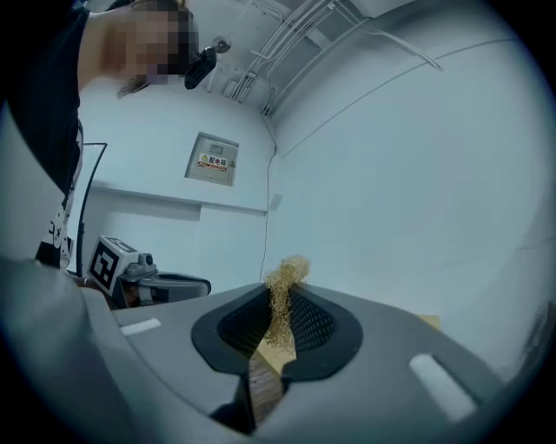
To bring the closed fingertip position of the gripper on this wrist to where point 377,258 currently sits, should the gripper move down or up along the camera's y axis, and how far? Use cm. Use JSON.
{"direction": "down", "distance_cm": 17.0}

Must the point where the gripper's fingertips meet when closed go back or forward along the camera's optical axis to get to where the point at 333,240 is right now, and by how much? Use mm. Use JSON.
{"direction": "forward", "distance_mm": 743}

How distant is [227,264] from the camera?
115.3cm

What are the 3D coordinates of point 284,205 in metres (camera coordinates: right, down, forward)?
(0.074, -0.127, 1.362)

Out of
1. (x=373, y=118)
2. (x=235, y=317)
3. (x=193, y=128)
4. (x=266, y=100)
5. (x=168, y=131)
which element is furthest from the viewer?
(x=266, y=100)

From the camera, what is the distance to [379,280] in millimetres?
563

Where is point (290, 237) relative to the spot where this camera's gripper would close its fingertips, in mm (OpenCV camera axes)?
(132, 129, 1122)

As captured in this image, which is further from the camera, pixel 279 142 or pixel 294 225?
pixel 279 142

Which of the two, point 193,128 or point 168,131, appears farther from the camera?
point 193,128

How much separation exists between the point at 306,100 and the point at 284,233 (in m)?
1.572

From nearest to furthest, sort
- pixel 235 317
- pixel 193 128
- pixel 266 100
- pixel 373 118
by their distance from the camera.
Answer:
pixel 235 317
pixel 373 118
pixel 193 128
pixel 266 100

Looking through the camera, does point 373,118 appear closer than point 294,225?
Yes

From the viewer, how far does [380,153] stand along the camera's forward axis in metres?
0.615

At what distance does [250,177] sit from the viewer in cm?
139.2

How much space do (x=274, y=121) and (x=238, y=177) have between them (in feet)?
3.980

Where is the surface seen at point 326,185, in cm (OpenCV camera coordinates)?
(37.2, -25.1, 94.8)

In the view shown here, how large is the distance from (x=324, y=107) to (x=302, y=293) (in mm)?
1491

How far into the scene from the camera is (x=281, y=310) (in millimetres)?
96

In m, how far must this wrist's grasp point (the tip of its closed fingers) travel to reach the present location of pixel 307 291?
0.035

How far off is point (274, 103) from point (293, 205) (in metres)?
1.606

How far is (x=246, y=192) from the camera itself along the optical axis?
133.1cm

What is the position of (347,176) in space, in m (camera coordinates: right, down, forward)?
(0.476, -0.281, 0.801)

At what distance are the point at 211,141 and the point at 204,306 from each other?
1.634 metres

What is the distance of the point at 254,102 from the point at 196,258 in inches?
85.15

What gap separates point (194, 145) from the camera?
3.640 feet

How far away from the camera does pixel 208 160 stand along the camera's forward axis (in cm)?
119.1

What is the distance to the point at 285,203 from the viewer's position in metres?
1.352
